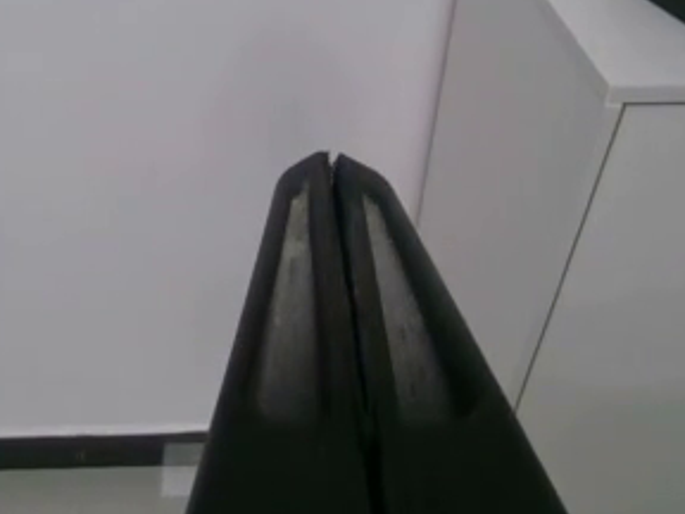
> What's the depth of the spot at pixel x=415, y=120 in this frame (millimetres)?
644 mm
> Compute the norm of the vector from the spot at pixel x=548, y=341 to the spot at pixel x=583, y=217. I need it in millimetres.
94 mm
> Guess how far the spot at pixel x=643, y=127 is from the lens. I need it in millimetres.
357 mm
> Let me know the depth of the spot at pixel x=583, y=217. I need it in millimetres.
391 mm
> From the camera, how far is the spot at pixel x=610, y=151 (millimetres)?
363 mm
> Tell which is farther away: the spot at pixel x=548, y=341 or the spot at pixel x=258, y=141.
the spot at pixel x=258, y=141
